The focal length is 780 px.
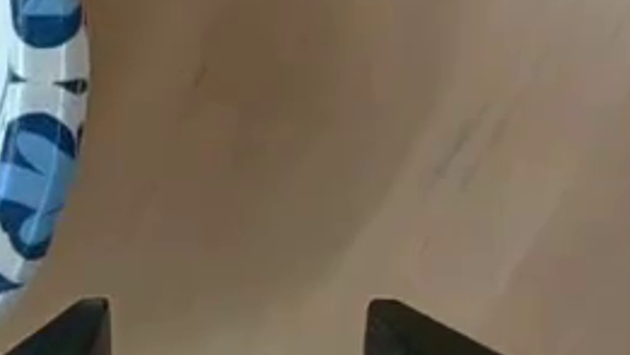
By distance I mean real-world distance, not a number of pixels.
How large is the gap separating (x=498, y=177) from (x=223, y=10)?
0.067 metres

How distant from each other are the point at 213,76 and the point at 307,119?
2.2cm

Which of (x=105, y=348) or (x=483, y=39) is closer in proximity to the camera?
(x=105, y=348)

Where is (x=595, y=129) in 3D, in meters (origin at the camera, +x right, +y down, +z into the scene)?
(0.053, -0.009, 0.165)

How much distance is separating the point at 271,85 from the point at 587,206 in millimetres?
68

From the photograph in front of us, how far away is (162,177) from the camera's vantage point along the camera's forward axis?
178 millimetres

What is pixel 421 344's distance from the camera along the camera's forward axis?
0.093 meters

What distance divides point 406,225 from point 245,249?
37 mm

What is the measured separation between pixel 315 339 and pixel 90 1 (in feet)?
0.305

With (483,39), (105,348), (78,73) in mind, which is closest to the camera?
(105,348)

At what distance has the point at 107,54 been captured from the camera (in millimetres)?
171

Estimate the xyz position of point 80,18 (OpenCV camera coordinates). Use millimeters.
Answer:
(-39, -26, 125)

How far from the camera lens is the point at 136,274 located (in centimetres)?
18.6

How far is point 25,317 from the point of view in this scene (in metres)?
0.194

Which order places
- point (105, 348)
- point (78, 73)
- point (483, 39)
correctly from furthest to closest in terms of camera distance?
point (483, 39) > point (78, 73) > point (105, 348)

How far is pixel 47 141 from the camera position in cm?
13.0

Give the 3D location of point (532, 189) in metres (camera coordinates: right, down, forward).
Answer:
(0.043, 0.003, 0.170)

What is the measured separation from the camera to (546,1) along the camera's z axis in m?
0.159

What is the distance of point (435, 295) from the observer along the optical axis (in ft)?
0.587

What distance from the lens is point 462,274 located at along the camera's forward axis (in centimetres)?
17.7

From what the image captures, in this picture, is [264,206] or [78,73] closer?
[78,73]

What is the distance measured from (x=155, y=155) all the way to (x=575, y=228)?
90mm
